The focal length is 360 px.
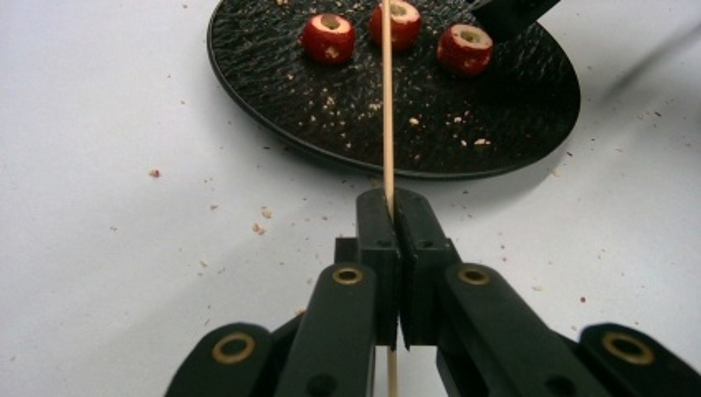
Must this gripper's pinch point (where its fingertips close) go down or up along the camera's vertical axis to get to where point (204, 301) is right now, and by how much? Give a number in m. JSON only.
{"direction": "down", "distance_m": 0.030}

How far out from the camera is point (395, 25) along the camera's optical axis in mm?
208

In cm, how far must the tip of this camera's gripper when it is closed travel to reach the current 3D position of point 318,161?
7.0

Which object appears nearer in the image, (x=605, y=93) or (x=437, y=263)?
(x=437, y=263)

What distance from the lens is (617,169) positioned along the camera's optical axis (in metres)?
0.20

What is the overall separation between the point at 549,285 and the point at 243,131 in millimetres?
156

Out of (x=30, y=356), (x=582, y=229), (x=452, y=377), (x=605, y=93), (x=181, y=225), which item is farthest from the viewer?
(x=605, y=93)

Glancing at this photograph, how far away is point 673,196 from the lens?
0.19m

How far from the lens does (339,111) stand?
0.584 ft

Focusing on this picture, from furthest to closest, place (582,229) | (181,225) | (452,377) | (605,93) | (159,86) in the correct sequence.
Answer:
(605,93)
(159,86)
(582,229)
(181,225)
(452,377)

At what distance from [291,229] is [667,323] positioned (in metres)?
0.16

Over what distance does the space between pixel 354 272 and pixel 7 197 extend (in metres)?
0.16

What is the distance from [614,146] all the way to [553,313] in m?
0.12

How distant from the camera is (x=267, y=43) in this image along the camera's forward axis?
200mm

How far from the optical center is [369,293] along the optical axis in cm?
6.5

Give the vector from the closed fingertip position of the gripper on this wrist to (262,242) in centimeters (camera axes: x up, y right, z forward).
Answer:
(-1.0, -4.5, 3.1)

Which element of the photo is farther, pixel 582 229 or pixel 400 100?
pixel 400 100

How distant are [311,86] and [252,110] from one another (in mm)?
44

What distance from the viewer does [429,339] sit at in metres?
0.08

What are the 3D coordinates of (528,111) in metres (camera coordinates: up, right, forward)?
(0.047, 0.095, 0.191)

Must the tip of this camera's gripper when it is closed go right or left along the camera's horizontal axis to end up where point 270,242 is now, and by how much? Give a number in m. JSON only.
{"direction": "left", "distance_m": 0.042}

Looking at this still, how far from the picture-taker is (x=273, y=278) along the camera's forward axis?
0.448 ft

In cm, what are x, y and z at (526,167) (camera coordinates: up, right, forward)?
(1.6, 9.3, 18.8)

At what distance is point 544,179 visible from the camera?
0.18 metres

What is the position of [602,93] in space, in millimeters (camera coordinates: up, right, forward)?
(71, 169, 240)

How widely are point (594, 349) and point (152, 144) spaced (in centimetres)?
17.8

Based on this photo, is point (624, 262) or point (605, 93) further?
point (605, 93)
